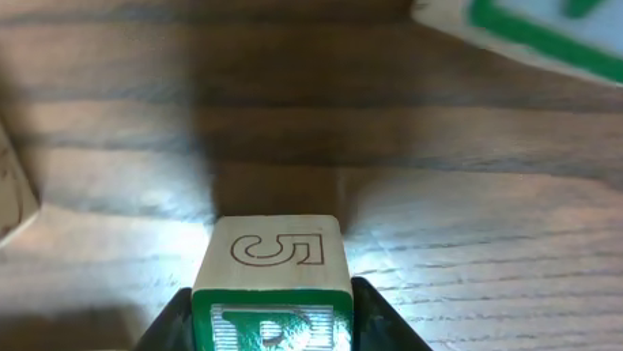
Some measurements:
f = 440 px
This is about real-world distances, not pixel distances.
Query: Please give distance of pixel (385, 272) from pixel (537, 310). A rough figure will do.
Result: 4 cm
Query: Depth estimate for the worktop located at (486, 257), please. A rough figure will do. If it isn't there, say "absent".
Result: 11 cm
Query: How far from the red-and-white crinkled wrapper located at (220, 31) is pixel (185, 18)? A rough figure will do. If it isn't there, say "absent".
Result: absent
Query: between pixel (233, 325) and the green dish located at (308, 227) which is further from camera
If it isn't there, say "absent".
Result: absent
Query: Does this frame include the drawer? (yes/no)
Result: no
